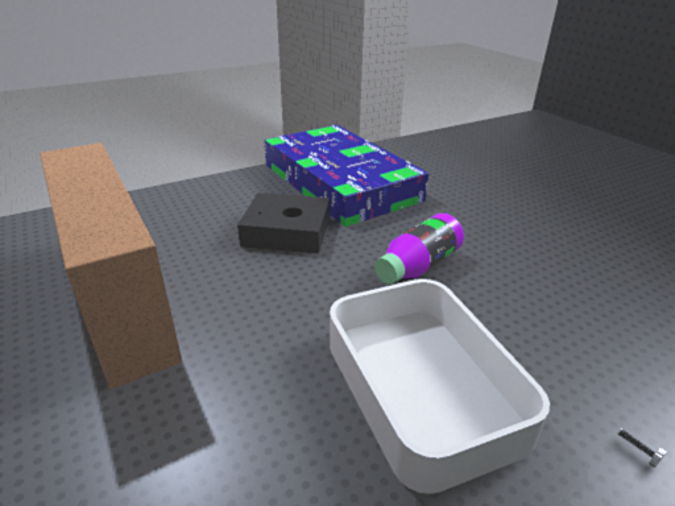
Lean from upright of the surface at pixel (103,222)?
90°
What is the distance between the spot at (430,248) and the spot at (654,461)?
10.3 inches
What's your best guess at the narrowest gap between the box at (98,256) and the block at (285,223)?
4.4 inches
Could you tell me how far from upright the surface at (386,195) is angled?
0°
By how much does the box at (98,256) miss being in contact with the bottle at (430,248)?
8.3 inches
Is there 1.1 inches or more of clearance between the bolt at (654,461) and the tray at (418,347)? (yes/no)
Yes
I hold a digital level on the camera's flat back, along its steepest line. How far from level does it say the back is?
56°
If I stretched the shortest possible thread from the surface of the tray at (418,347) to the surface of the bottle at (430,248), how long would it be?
1.2 inches
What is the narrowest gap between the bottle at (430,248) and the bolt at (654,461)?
8.8 inches
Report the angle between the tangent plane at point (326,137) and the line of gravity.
90°
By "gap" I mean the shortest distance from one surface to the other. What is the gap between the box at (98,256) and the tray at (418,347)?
5.2 inches
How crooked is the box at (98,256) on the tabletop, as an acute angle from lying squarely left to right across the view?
59°
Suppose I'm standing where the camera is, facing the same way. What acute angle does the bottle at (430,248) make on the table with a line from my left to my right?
46°
